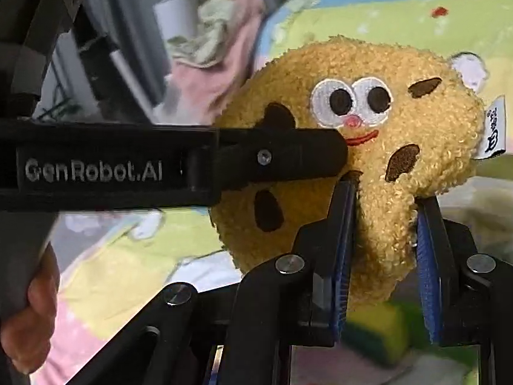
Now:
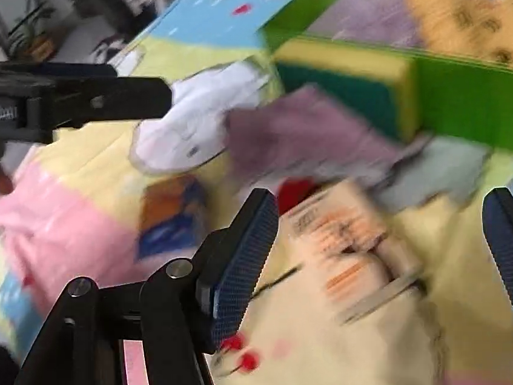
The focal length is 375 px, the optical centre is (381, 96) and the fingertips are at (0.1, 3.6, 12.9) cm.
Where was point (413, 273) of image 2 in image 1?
out of view
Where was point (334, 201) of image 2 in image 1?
out of view
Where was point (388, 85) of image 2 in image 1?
[379, 334]
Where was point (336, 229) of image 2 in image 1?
out of view
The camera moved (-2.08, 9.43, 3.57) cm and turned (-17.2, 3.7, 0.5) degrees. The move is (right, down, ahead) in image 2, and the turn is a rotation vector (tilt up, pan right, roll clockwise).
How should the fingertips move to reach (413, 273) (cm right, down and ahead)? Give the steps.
In image 1: out of view, so can't triangulate
Depth by eye ~ 18.6 cm
Right of the camera ~ 1.7 cm
Down from the camera ~ 9.5 cm
Offset = (right, down, depth) - fingertips = (1.7, 9.5, 18.6) - (0.1, 3.6, 12.9) = (1.6, 5.9, 5.7) cm
Between the fingers? no
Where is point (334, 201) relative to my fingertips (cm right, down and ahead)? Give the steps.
In image 1: out of view, so can't triangulate
Depth by eye ~ 21.5 cm
Right of the camera ~ -2.8 cm
Down from the camera ~ 6.2 cm
Offset = (right, down, depth) - fingertips = (-2.8, 6.2, 21.5) - (0.1, 3.6, 12.9) = (-2.9, 2.6, 8.6) cm
Between the fingers? no
